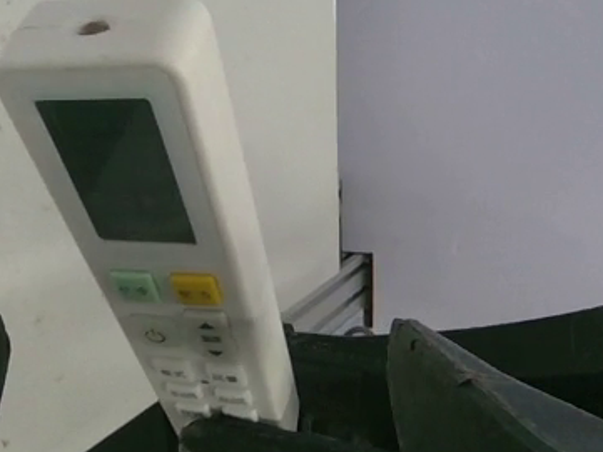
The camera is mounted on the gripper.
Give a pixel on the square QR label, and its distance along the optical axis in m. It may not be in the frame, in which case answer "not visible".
not visible
Locate the remote control and estimate the distance from the camera (m). It may not be in the frame, in which case answer "not visible".
(142, 220), 0.139 metres
